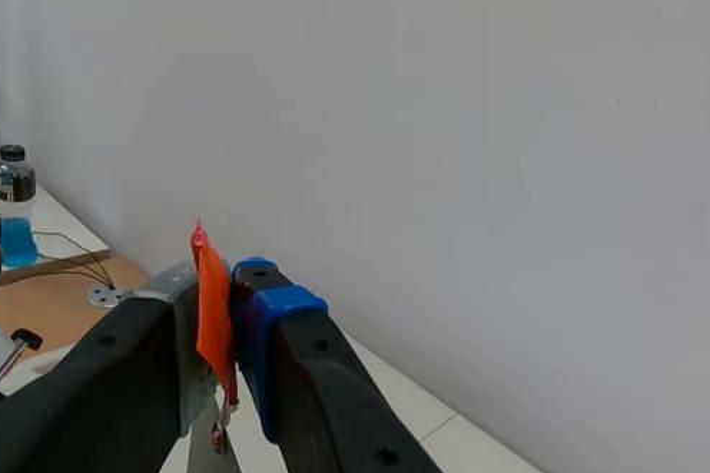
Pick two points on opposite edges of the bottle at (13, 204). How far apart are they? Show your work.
Physical span ≈ 22.6 cm
Opposite edges: (13, 145), (15, 267)
Span in pixels = √((15 − 13)² + (267 − 145)²) = 122 px
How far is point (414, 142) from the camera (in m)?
0.625
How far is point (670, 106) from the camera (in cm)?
45.4
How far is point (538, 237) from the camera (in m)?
0.552
